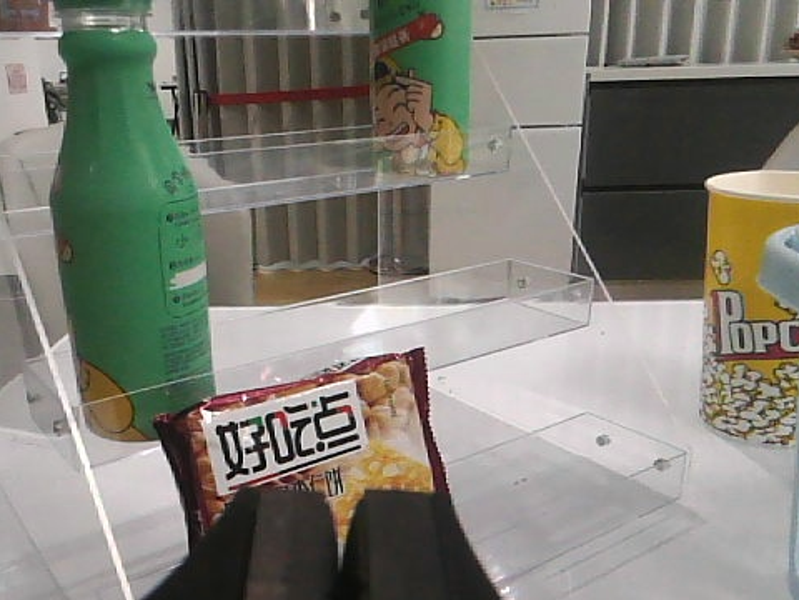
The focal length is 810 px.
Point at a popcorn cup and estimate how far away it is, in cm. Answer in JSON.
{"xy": [751, 300], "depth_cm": 54.9}
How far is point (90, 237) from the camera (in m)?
0.351
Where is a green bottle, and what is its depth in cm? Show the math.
Position in the image: (129, 250)
Edge pixels: (51, 227), (200, 208)
Size in pixels = √((200 - 51)² + (227 - 208)²) = 150 px
Actual size ≈ 6.5 cm
Depth = focal length × actual size / size in pixels = 810 × 6.5 / 150 = 35.1 cm
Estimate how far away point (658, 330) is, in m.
0.821
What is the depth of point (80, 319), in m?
0.369
